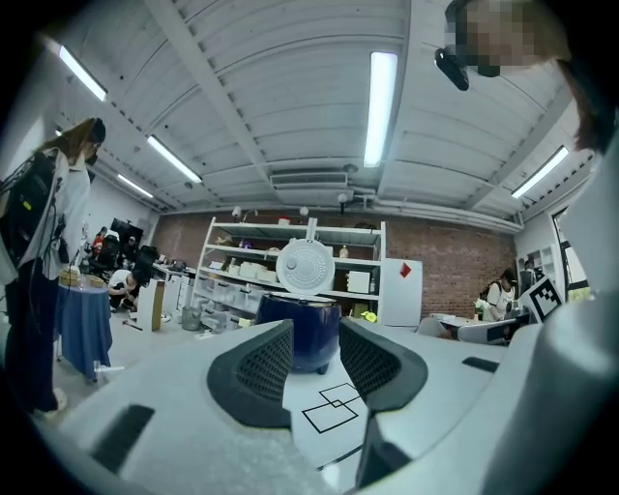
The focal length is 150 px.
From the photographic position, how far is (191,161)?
1.995 m

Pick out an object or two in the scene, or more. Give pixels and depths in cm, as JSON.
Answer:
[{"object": "cooker", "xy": [299, 328], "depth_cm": 32.8}]

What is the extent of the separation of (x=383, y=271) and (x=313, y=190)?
1.556 m

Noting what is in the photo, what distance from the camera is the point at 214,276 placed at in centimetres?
205.8

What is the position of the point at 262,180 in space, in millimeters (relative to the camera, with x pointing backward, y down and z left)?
(-2533, -1289, 1027)

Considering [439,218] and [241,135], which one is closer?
[241,135]

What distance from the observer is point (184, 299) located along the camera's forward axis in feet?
6.988

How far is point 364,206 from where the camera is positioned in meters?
2.285

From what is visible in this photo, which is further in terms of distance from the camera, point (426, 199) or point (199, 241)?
point (199, 241)

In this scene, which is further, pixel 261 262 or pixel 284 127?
pixel 261 262

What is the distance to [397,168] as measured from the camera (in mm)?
1839

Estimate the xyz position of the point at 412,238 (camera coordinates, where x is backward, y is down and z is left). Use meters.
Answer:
(-2.244, -0.164, -1.651)

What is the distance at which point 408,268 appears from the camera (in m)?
1.600

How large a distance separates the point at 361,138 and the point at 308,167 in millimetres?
931

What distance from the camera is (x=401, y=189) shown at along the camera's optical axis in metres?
2.234

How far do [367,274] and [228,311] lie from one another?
1.940 metres

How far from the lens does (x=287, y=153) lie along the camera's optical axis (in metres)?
1.878

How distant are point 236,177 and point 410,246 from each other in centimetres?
344.6
